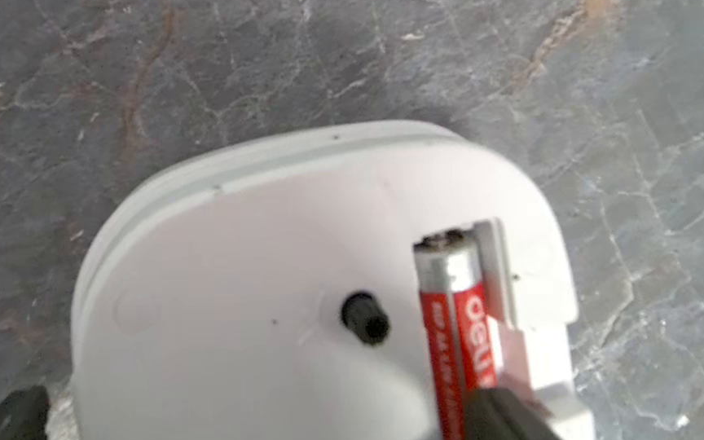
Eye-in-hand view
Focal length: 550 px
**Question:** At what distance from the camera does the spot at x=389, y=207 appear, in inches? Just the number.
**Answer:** 3.8

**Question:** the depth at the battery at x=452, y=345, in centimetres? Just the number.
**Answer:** 10.3

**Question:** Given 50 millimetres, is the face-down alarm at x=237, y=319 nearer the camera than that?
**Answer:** no

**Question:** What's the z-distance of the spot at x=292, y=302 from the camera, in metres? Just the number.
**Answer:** 0.092

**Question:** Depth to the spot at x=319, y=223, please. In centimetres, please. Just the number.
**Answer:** 9.2

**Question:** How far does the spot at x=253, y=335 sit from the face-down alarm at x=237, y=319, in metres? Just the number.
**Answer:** 0.004

